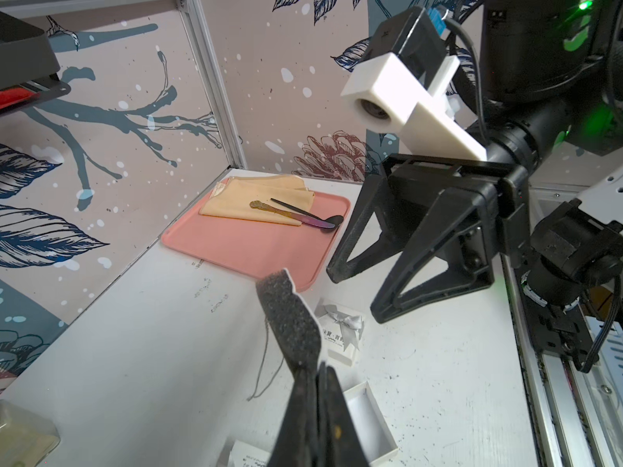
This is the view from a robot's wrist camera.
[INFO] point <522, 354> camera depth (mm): 373
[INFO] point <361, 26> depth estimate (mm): 529
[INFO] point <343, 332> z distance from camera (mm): 390
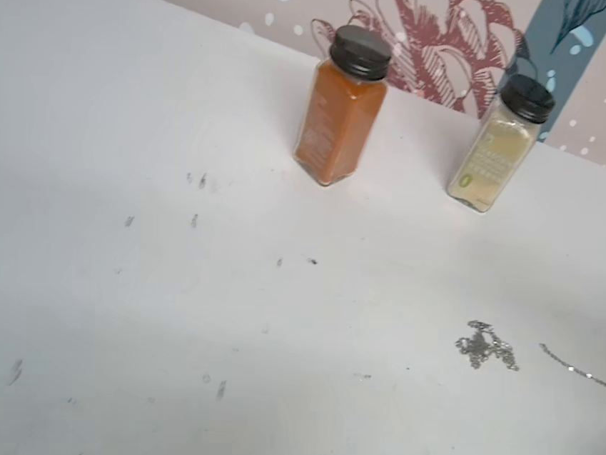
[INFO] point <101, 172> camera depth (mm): 352
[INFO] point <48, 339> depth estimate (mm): 270
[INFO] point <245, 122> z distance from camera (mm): 427
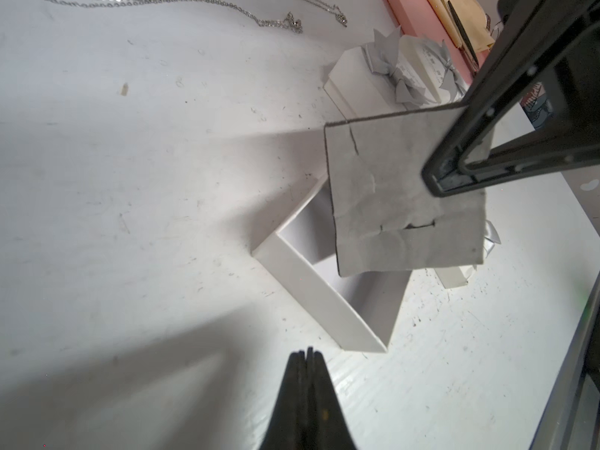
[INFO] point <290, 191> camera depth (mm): 157
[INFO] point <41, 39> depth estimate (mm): 118
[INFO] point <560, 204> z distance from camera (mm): 410
